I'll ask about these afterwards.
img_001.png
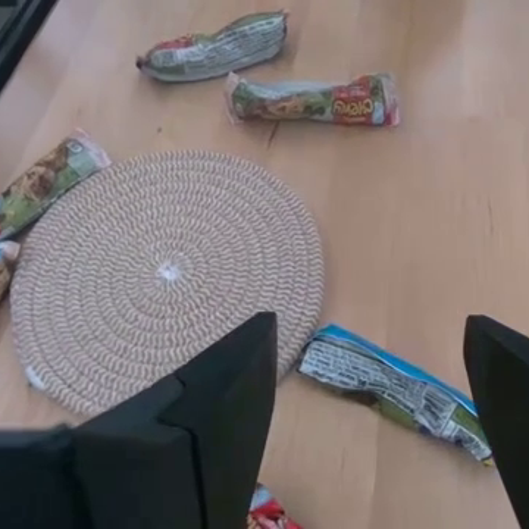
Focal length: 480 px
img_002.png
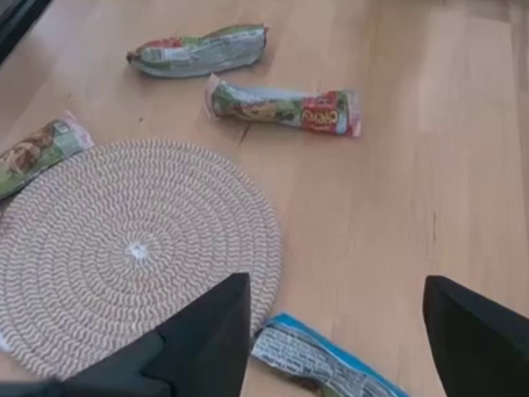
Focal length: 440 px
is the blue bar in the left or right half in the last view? right
